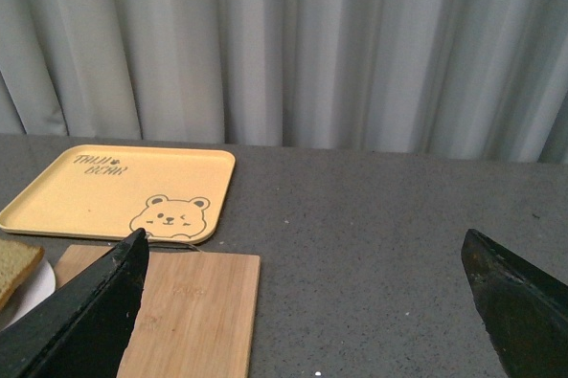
Lateral offset direction of the plate seen at (34, 291) relative to the TCP: left or right?
left
Tell me whether the hand should shift up or down, as the wrist camera sees it, to point at the plate seen at (34, 291).
down
From the tips of the fingers, how far forward along the approach axis is the plate seen at (34, 291) (cm)?
19.5 centimeters
